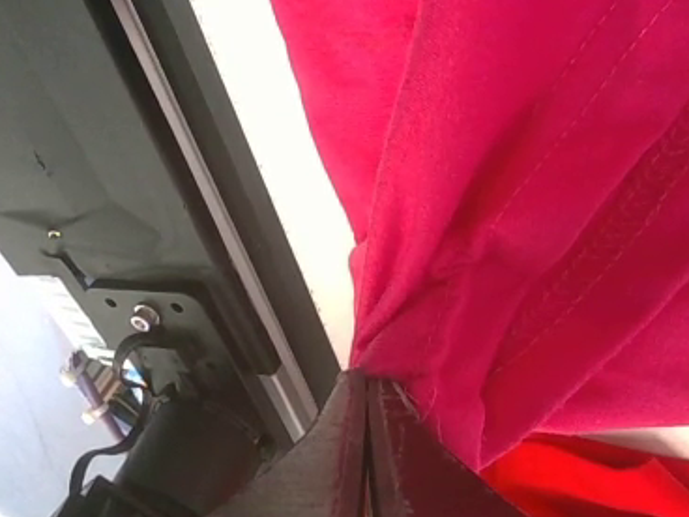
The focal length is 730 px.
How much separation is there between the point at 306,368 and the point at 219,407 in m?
0.05

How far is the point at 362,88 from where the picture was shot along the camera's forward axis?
0.725 feet

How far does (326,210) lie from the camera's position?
0.27 meters

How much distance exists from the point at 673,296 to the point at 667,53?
0.273 ft

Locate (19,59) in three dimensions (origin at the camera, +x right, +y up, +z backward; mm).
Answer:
(-119, 73, -265)

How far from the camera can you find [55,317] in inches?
15.24

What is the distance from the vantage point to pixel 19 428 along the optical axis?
0.51 meters

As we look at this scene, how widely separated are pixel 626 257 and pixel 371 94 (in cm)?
8.9

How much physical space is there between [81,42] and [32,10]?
0.02 metres

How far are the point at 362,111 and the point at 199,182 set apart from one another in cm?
8.5

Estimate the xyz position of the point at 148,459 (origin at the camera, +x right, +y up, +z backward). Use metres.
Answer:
(-0.093, -0.096, -0.338)

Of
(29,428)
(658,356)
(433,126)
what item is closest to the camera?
(433,126)

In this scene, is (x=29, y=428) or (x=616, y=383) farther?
(x=29, y=428)

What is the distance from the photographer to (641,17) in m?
0.18

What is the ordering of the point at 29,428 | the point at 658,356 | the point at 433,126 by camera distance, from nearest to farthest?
the point at 433,126
the point at 658,356
the point at 29,428

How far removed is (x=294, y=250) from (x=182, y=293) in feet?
0.21

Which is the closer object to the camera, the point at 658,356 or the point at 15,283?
the point at 658,356

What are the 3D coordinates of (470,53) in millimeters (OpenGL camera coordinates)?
(29, 47, -172)

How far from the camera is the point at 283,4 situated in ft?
0.69

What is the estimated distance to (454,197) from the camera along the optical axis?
0.585ft

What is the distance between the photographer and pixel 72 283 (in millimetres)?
352

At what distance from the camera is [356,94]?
223 millimetres

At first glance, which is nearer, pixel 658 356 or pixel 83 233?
pixel 658 356
